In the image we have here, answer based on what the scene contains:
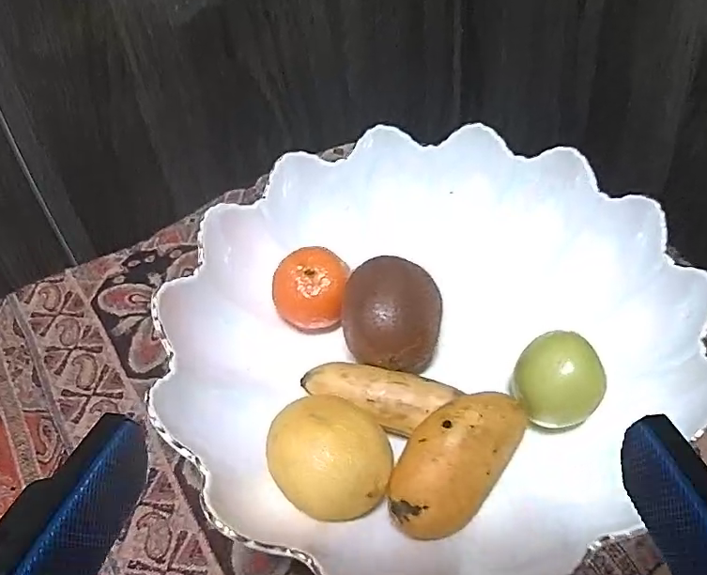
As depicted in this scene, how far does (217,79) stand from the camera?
45.0 centimetres

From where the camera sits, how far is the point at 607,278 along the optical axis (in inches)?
12.12

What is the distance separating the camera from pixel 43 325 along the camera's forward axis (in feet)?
1.200

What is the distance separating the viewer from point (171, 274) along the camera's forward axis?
38.2 cm

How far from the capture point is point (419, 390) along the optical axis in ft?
0.898

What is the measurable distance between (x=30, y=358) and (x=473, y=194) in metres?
0.313

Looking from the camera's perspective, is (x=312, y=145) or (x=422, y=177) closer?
(x=422, y=177)

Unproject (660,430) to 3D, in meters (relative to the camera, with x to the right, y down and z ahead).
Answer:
(0.056, 0.027, 0.093)

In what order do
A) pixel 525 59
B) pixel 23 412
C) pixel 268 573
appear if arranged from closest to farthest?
1. pixel 268 573
2. pixel 23 412
3. pixel 525 59

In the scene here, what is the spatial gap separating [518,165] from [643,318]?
0.124 m

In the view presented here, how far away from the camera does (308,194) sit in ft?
1.150

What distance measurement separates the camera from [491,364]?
31.3 cm

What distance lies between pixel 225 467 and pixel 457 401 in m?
0.107

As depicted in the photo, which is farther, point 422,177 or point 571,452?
point 422,177

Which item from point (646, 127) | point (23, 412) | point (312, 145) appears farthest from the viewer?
point (312, 145)

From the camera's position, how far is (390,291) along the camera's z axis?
28.7cm

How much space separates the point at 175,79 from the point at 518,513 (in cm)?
39.4

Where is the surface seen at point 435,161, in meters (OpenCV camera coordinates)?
(0.052, -0.080, 0.360)

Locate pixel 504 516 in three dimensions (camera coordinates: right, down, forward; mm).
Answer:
(69, 108, 250)

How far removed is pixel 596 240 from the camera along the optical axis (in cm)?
31.5

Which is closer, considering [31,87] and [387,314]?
[387,314]

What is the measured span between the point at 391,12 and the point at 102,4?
10.55 inches

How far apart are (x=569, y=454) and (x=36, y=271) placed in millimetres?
445
